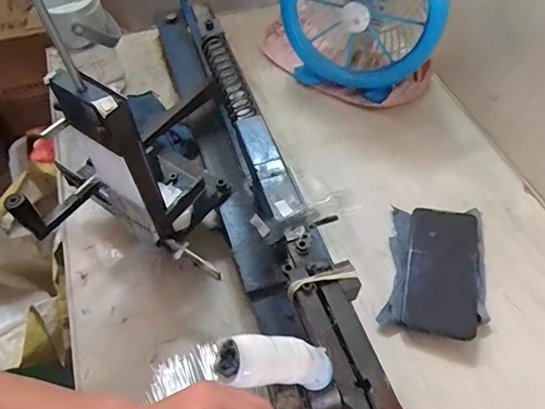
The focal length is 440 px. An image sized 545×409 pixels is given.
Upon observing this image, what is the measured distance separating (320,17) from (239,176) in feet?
1.079

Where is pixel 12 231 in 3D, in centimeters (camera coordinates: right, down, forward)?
(-36.4, 3.7, 61.0)

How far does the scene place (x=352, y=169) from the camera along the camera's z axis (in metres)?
0.616

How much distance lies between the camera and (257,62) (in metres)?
0.736

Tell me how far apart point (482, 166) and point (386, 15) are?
0.895ft

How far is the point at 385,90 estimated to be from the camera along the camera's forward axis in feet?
2.177

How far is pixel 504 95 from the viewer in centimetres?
60.7

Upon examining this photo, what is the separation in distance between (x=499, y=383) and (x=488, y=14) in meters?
0.462

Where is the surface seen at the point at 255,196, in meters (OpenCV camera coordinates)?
(-0.020, -0.010, 0.524)

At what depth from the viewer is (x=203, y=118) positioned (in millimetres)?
640

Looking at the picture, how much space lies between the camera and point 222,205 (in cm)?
51.1

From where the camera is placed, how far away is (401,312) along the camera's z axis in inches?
19.21

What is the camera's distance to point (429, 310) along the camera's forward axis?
0.486 m

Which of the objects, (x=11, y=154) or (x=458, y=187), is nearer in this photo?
(x=458, y=187)

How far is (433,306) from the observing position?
488 millimetres

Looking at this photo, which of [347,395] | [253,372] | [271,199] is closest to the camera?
[253,372]

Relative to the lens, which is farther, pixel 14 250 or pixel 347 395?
pixel 14 250

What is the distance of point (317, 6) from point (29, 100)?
31.70 inches

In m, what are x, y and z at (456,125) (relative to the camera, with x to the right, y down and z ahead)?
(0.277, -0.118, 0.656)

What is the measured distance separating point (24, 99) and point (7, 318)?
0.672 metres

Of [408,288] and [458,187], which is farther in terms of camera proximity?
[458,187]

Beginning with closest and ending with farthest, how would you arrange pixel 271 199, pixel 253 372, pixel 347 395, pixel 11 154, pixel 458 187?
1. pixel 253 372
2. pixel 347 395
3. pixel 271 199
4. pixel 458 187
5. pixel 11 154

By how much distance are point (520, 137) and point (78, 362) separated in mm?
623
